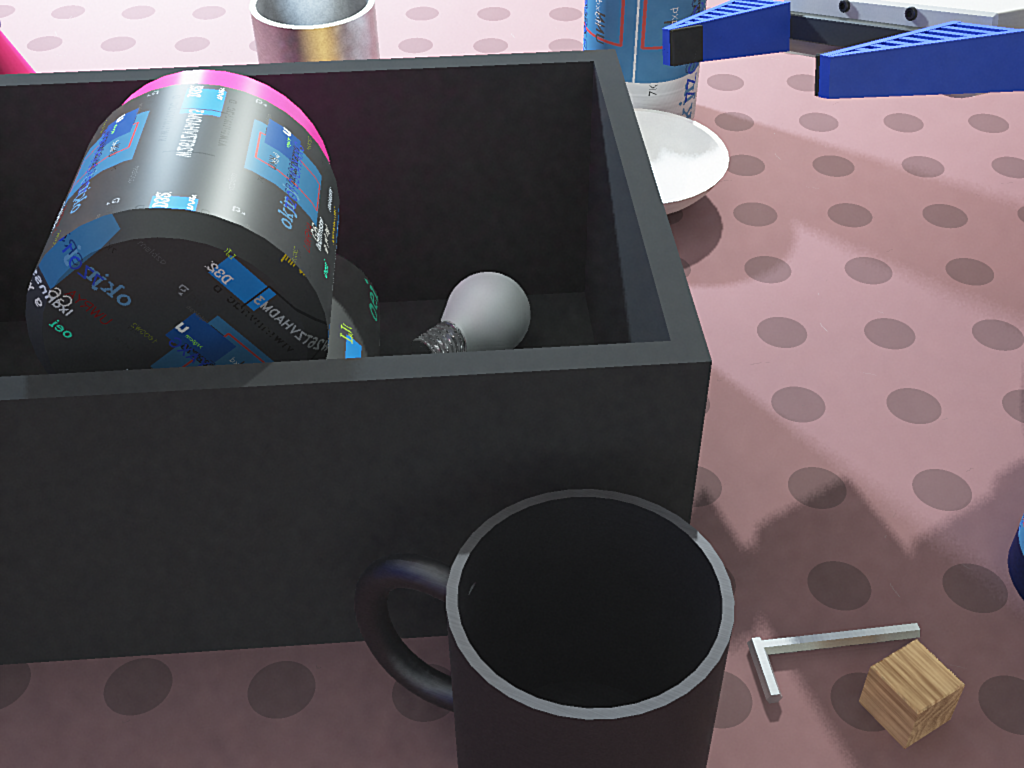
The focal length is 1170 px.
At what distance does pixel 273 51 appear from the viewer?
61.8 centimetres

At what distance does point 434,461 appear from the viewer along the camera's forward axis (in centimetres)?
35.2

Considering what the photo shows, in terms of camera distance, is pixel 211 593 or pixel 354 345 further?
pixel 354 345

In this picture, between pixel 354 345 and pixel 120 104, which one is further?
pixel 120 104

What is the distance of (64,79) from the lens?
0.467 meters

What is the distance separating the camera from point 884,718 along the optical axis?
0.377m

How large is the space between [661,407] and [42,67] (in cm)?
56.1

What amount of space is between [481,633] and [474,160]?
231 mm

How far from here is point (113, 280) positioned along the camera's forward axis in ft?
1.095

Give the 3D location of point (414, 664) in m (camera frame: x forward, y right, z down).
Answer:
(0.363, -0.030, 0.087)

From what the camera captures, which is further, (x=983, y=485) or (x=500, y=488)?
(x=983, y=485)

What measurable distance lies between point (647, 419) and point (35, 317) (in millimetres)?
182

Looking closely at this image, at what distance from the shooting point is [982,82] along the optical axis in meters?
0.378

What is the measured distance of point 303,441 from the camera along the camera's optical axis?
34.2cm

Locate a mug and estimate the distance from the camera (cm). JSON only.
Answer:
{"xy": [568, 634], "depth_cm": 37.2}

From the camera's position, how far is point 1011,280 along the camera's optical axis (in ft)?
1.840

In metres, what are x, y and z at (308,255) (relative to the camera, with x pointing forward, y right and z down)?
(0.353, -0.062, -0.039)

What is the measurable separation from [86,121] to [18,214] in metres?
0.058

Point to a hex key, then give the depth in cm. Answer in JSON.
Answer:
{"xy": [817, 643], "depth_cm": 40.0}
